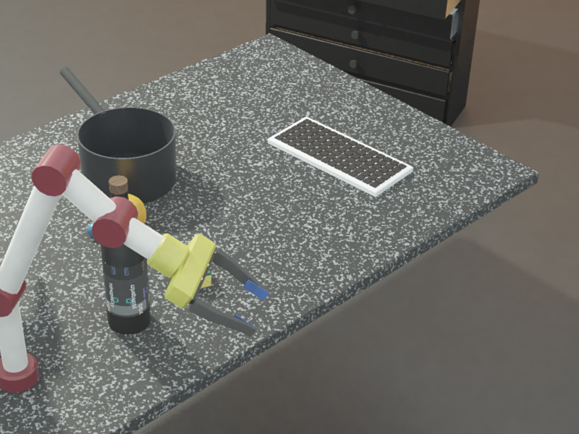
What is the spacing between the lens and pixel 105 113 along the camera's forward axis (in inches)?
92.93

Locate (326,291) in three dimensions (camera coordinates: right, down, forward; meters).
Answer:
(0.069, 0.137, 2.084)

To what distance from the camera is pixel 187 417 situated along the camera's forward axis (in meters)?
2.661

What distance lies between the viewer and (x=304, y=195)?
2.330 m

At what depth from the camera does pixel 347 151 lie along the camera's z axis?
7.999 feet

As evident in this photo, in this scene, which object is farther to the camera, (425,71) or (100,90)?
(100,90)

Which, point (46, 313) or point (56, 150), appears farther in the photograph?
point (46, 313)

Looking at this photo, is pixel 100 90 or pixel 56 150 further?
pixel 100 90

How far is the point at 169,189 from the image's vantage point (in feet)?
7.645

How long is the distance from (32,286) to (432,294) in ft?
4.258

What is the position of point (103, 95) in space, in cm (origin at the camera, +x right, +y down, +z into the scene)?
(-63.6, -41.8, 386.0)

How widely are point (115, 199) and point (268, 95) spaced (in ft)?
3.493

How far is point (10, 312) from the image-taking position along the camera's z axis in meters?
1.750

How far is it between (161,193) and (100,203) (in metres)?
0.695

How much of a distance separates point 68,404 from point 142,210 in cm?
47.4

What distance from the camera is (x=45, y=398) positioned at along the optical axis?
184.5 centimetres

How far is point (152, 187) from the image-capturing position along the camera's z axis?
228.1 centimetres
